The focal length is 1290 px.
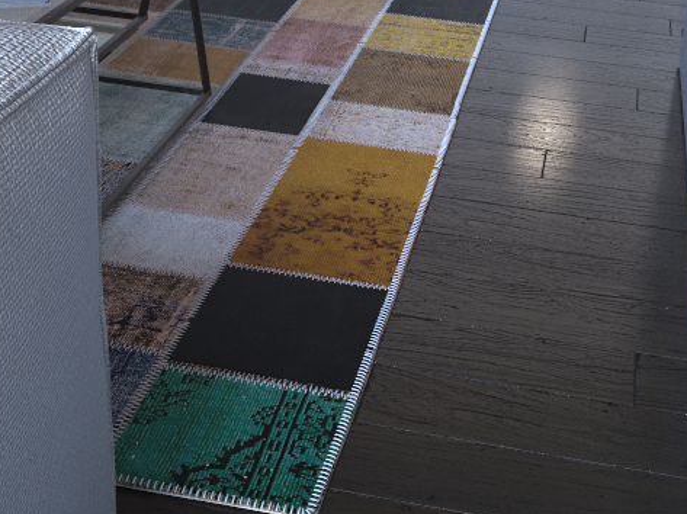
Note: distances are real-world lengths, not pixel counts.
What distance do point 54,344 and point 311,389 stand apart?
720mm

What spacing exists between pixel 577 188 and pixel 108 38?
0.97 metres

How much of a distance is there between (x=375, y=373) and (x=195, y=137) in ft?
2.89

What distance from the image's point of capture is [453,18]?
134 inches

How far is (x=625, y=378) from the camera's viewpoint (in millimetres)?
1935

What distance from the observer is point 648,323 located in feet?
6.83

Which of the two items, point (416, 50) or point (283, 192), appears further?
point (416, 50)

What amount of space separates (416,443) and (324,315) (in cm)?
33

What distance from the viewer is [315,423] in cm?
178

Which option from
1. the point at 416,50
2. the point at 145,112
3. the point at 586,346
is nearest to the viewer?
the point at 586,346

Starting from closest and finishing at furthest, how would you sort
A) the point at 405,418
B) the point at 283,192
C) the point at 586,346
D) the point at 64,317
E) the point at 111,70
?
1. the point at 64,317
2. the point at 405,418
3. the point at 586,346
4. the point at 283,192
5. the point at 111,70

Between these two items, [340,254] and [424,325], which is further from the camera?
[340,254]

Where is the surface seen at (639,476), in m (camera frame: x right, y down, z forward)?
(0.39, 0.29, 1.73)

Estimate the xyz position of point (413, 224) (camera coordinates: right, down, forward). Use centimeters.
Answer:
(13, -6, 232)

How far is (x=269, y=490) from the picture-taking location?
165 centimetres

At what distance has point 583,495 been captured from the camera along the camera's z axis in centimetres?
169

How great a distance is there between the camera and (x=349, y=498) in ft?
5.44

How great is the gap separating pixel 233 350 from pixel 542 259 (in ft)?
2.04

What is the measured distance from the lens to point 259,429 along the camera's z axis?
1.76 meters

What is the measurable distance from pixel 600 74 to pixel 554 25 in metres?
0.37

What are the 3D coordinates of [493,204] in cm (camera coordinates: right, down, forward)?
(28, -10, 244)

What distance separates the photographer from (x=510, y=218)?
238 centimetres

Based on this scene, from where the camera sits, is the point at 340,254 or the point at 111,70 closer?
the point at 340,254
